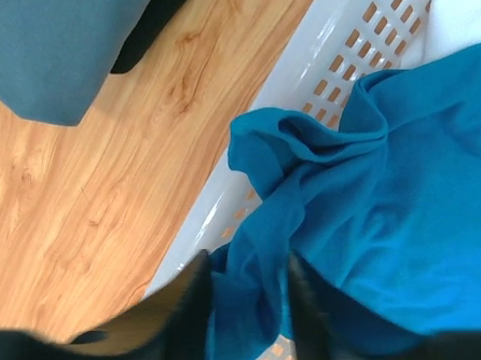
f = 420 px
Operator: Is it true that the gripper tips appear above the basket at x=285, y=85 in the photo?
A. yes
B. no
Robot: B. no
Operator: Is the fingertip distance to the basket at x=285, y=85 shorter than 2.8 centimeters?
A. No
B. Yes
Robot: A. No
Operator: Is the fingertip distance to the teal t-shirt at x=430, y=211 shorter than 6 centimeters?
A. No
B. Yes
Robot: A. No
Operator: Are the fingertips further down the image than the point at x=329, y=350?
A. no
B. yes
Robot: A. no
